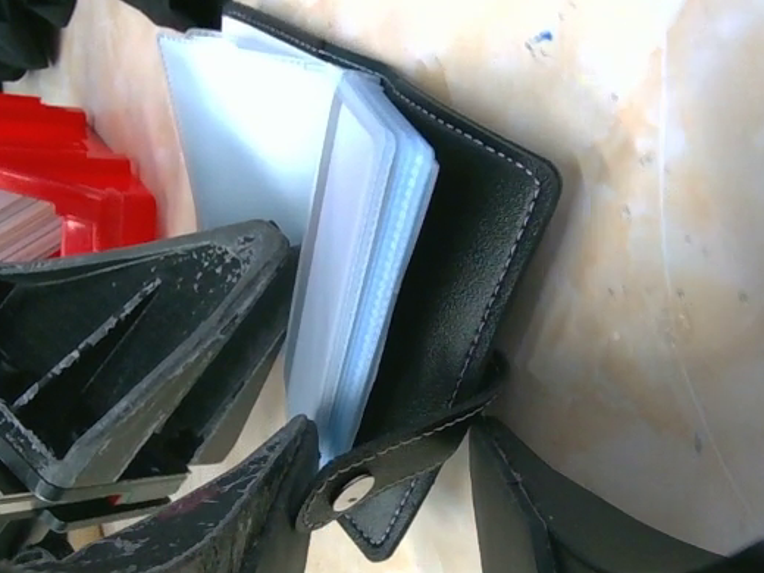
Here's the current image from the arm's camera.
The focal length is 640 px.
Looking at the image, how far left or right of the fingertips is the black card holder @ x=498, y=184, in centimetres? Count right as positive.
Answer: 2.1
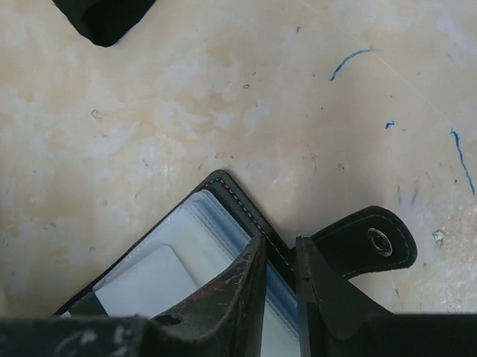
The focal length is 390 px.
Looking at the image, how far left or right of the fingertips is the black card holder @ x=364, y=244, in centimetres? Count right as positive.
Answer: 3.1
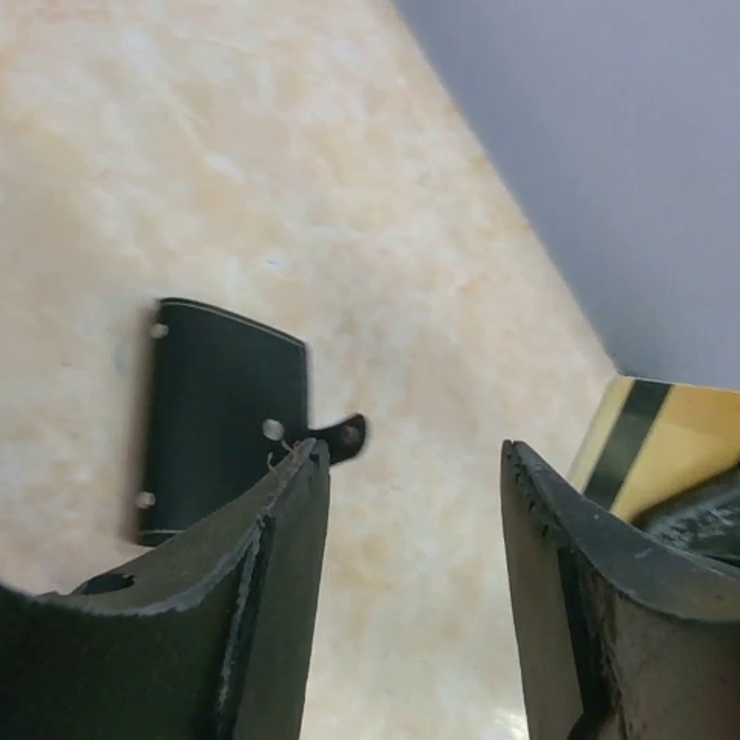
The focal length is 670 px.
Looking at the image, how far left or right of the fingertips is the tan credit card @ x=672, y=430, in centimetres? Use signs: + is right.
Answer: 7.1
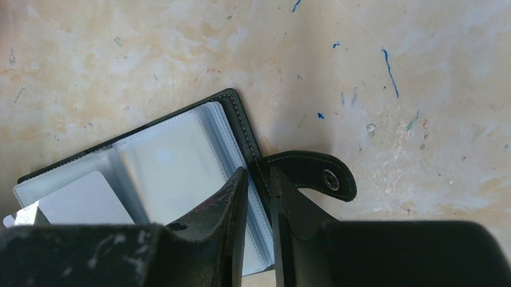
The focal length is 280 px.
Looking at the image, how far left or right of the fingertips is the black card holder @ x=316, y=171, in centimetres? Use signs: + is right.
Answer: 2.9
